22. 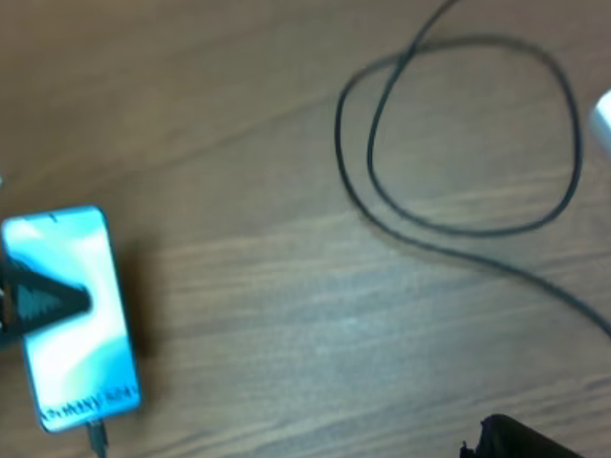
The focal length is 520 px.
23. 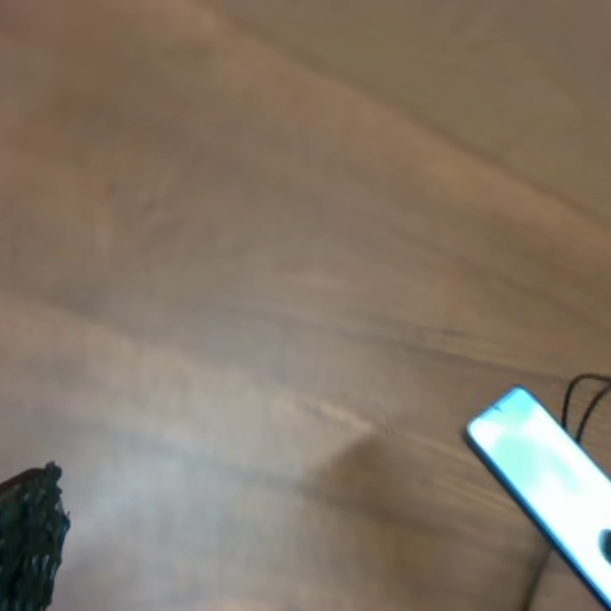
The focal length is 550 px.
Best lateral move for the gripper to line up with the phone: right.
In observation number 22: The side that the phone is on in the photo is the left.
